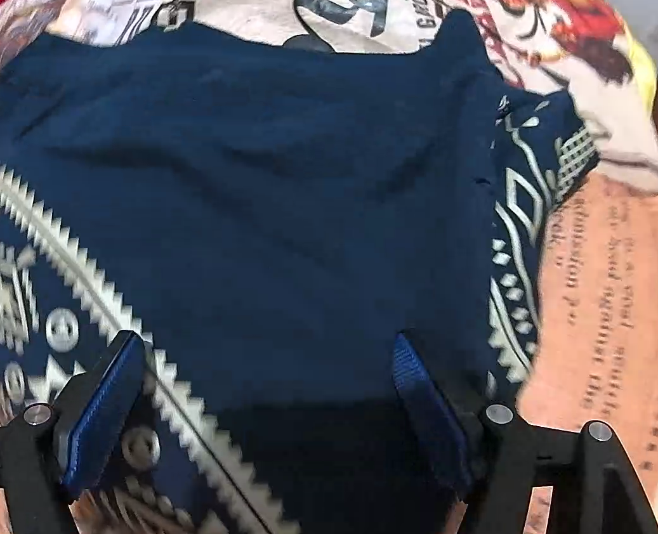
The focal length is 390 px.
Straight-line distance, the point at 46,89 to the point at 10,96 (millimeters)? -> 51 mm
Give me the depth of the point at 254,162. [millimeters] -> 136 mm
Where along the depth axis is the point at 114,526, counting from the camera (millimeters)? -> 90 mm
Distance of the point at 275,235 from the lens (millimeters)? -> 129 mm
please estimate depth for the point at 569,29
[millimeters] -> 248 mm
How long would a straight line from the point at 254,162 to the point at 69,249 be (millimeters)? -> 75 mm
